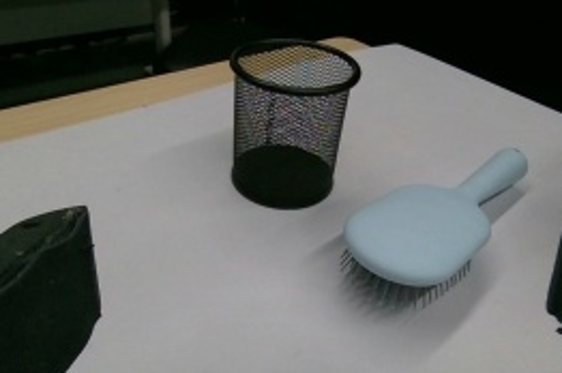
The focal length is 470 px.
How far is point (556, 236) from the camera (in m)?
0.363
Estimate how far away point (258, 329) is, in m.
0.269
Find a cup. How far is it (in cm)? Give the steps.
Pixel: (282, 65)
Opposite edges: (294, 39), (294, 206)
Apparent size = 206 - 39 = 167 px
Real size ≈ 12.7 cm
Distance = focal length * real size / apparent size = 470 * 12.7 / 167 = 35.7 cm
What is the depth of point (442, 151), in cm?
44.7
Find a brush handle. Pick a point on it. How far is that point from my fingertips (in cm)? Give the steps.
Where the fingertips would meet: pixel (335, 231), depth ≈ 11.2 cm
Brush handle: pixel (500, 172), depth ≈ 37.5 cm
Ahead = object depth - fingertip depth = 37.5 - 11.2 = 26.3 cm
Right of the fingertips ≈ 15.8 cm
Down from the fingertips ≈ -4.3 cm
Total distance = sqrt(ahead^2 + right^2 + down^2) = sqrt(26.3^2 + 15.8^2 + (-4.3)^2) = 31.0 cm
